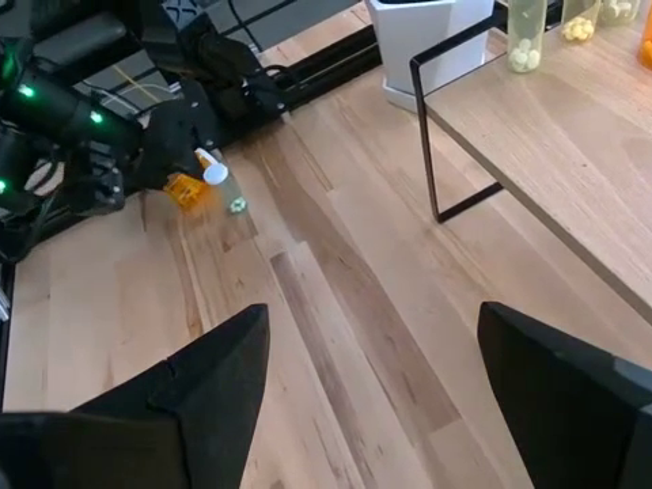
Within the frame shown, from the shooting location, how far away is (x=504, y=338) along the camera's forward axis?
90mm

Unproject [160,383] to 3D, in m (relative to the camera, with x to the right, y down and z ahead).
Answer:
(-0.025, 0.021, 0.066)

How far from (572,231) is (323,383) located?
9.17 inches

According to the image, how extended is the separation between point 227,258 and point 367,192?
0.170 m

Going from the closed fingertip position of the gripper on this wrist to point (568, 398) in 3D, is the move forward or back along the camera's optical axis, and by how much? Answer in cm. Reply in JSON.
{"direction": "back", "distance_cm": 3.9}

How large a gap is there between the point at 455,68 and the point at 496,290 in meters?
0.254

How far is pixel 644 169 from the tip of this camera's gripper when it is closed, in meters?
0.212

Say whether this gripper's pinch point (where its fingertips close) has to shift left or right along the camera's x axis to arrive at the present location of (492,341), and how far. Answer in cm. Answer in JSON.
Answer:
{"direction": "right", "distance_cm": 2.3}

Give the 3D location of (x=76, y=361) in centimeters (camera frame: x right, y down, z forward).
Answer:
(-26.0, 12.2, 46.3)

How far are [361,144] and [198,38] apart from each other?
221mm

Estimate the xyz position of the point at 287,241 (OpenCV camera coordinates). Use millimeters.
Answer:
(-41, -4, 476)

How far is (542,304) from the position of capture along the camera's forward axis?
35.7 centimetres

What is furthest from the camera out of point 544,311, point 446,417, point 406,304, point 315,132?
point 315,132

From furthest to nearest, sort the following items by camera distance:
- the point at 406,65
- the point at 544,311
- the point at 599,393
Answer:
the point at 406,65
the point at 544,311
the point at 599,393

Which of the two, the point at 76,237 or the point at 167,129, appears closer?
the point at 167,129

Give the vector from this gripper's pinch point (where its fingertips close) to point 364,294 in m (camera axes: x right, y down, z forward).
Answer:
(0.023, 0.028, 0.303)

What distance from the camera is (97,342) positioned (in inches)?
18.50

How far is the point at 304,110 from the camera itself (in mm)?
599

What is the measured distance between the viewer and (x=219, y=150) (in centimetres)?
60.0

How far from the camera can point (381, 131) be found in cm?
53.4

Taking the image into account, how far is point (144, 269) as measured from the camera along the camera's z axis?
513mm

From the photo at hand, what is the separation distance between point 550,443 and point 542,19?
0.282 meters

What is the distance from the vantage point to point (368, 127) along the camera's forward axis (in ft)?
1.782

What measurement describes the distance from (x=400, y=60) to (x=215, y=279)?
1.023 ft

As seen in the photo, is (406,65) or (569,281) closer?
(569,281)

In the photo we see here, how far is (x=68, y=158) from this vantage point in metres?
0.422

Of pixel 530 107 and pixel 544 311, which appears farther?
pixel 544 311
